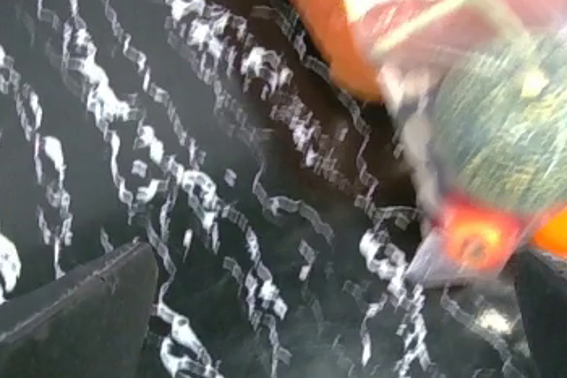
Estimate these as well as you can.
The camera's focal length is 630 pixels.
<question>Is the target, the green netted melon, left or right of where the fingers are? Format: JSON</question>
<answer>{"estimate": "right"}</answer>
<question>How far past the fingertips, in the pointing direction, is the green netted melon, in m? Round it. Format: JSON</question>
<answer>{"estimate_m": 0.19}</answer>
